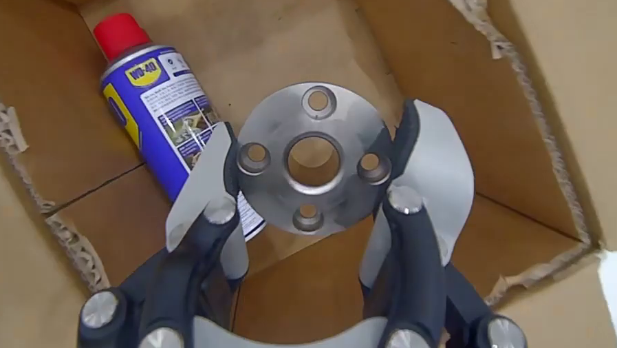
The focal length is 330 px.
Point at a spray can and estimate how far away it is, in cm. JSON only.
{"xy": [150, 87], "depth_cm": 22.2}
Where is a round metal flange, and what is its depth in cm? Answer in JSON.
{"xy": [330, 113], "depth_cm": 10.8}
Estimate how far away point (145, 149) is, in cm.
23.1
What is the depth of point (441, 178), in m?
0.092
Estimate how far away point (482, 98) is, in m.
0.189
